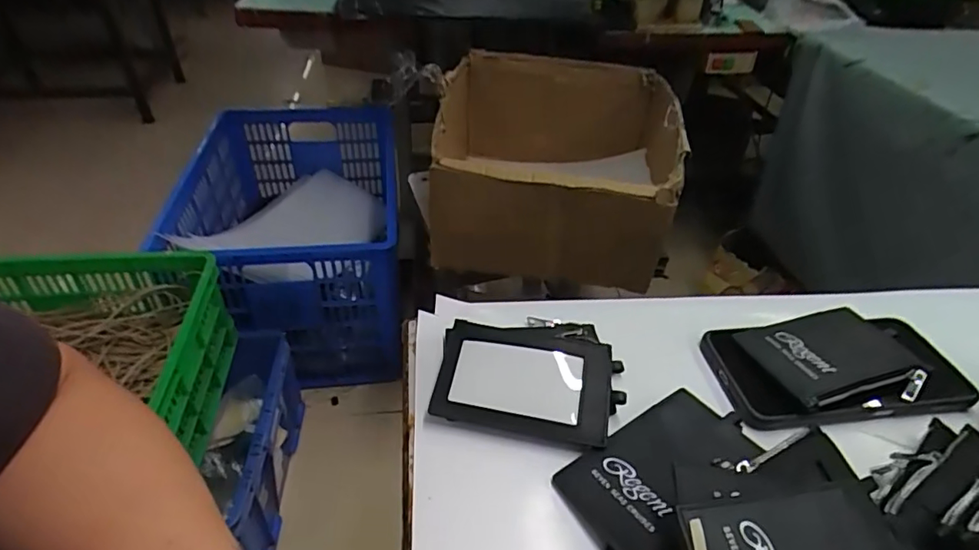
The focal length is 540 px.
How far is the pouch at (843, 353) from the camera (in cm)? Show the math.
Opposite edges: (733, 335), (929, 369)
Physical size ≈ 14.0 cm
Size in the image = √((929 − 733)² + (369 − 335)²) = 199 px
Distance from the camera = focal length × physical size / size in the image = 540 × 14.0 / 199 = 38.0 cm
